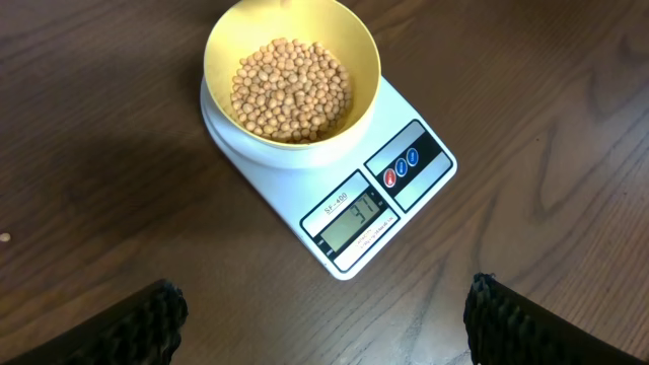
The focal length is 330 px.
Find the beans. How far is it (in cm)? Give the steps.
Pixel: (291, 86)
Opposite edges: (231, 80), (352, 101)
Span in pixels = √((352 − 231)² + (101 − 80)²) = 123 px
True span ≈ 9.5 cm
Depth = focal length × true span ÷ span in pixels = 330 × 9.5 ÷ 123 = 25.5 cm
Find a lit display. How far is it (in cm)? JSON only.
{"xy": [353, 220], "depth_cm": 26.7}
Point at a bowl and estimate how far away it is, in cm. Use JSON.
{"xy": [225, 41], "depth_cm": 23.0}
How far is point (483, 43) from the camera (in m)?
0.352
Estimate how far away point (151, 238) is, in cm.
26.0
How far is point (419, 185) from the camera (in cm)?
28.5
